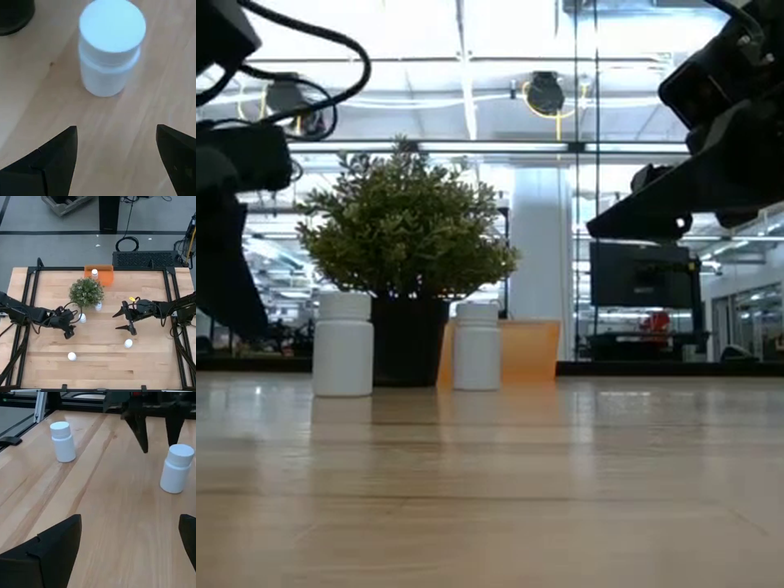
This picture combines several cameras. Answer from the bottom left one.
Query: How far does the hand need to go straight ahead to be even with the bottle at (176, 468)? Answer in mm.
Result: 157
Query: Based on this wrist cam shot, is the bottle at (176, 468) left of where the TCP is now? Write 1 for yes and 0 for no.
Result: 0
